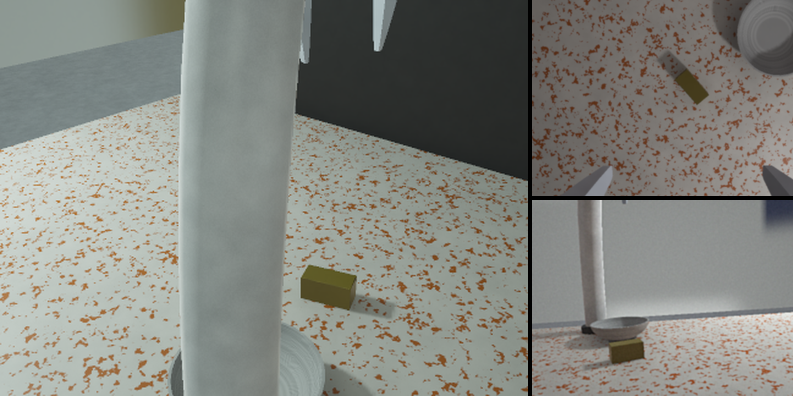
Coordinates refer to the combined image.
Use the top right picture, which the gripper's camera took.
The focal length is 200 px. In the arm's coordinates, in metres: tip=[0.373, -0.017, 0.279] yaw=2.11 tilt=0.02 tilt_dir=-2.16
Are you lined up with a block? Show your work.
Block: pixel (691, 86)
Where the gripper would land: (688, 88)
Error right in the picture ≈ 0.006 m
Error up in the picture ≈ 0.004 m
Picture right, in the arm's axes = (cos(yaw), sin(yaw)) = (cos(2.11), sin(2.11)) = (-0.513, 0.858)
Picture up, in the arm's axes = (-sin(yaw), cos(yaw)) = (-0.858, -0.513)
Move = error right × picture right + error up × picture up = 0.006 × (-0.513, 0.858) + 0.004 × (-0.858, -0.513) = (-0.007, 0.003) m
New position = tip + move = (0.373, -0.017) + (-0.007, 0.003) = (0.366, -0.014) m
Distance to move = √((-0.007)² + 0.003²) = 0.008 m
Lined up (within 0.02 m)? 0.008 < 0.02, so yes
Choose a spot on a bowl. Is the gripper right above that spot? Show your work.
Bowl: pixel (781, 30)
Where the gripper would land: (688, 88)
Error right in the picture ≈ 0.179 m
Error up in the picture ≈ 0.108 m
Picture right, in the arm's axes = (cos(yaw), sin(yaw)) = (cos(2.11), sin(2.11)) = (-0.513, 0.858)
Picture up, in the arm's axes = (-sin(yaw), cos(yaw)) = (-0.858, -0.513)
Move = error right × picture right + error up × picture up = 0.179 × (-0.513, 0.858) + 0.108 × (-0.858, -0.513) = (-0.184, 0.098) m
New position = tip + move = (0.373, -0.017) + (-0.184, 0.098) = (0.189, 0.081) m
Distance to move = √((-0.184)² + 0.098²) = 0.208 m
Lined up (within 0.02 m)? 0.208 ≥ 0.02, so no
